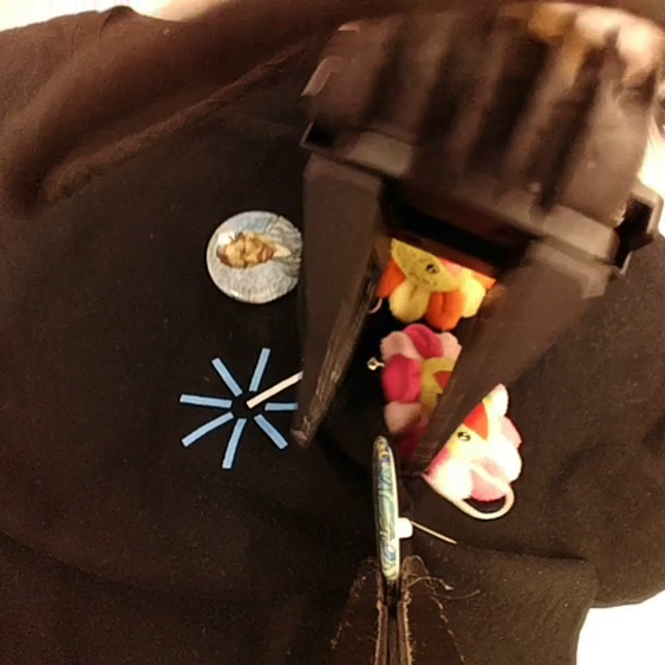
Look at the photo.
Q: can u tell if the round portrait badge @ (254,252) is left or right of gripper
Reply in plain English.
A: For the round portrait badge @ (254,252), it's left.
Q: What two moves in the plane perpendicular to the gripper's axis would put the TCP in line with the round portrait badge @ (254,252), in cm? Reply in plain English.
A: Move 5.5 cm to the left and 3.0 cm up.
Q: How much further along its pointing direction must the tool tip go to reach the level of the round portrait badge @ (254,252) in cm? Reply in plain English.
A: Roughly 13.1 cm.
